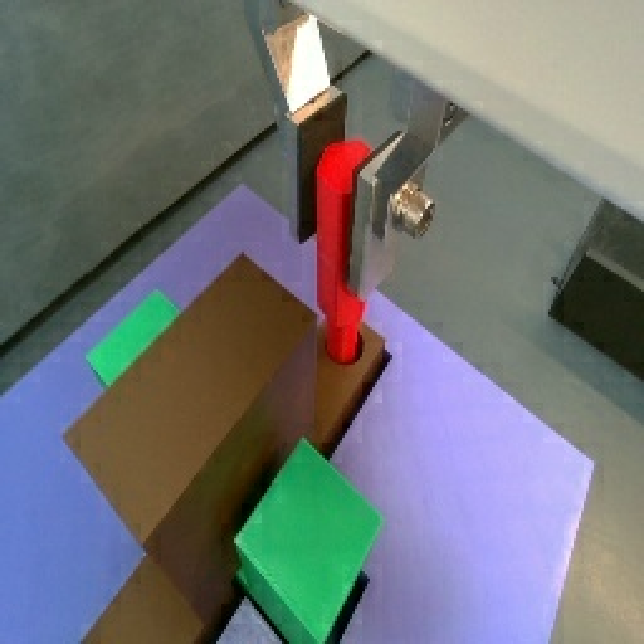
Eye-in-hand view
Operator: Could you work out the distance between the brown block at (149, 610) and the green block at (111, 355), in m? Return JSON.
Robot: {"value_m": 0.065}
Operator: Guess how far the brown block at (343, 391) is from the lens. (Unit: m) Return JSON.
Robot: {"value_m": 0.179}
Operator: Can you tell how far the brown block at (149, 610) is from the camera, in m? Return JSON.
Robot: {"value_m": 0.130}
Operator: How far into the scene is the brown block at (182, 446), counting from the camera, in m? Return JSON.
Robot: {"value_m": 0.088}
